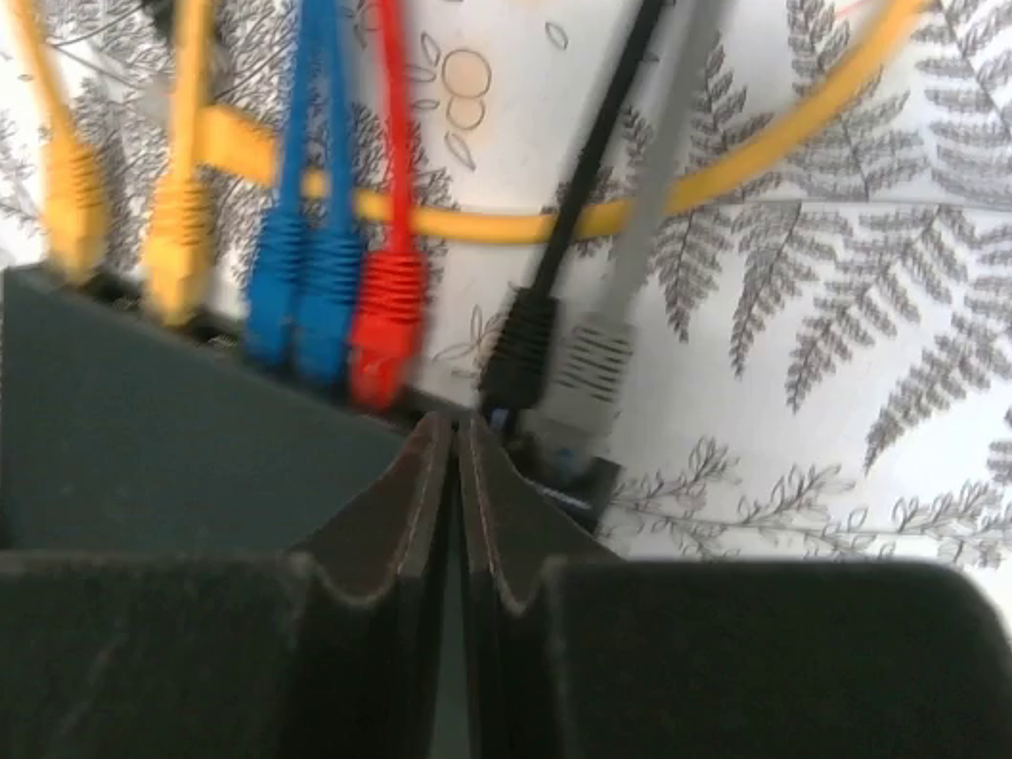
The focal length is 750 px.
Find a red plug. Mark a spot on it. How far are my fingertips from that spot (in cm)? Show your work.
Where the fingertips would meet: pixel (452, 432), depth ≈ 14.9 cm
Red plug: pixel (385, 337), depth ≈ 16.9 cm
Ahead = object depth − fingertip depth = 16.9 − 14.9 = 2.0 cm
Right of the fingertips ≈ -1.5 cm
Down from the fingertips ≈ -1.9 cm
Total distance = √(ahead² + right² + down²) = √(2.0² + (-1.5)² + (-1.9)²) = 3.1 cm
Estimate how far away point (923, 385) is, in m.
0.141
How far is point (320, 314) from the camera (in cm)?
17.1
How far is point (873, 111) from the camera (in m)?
0.132
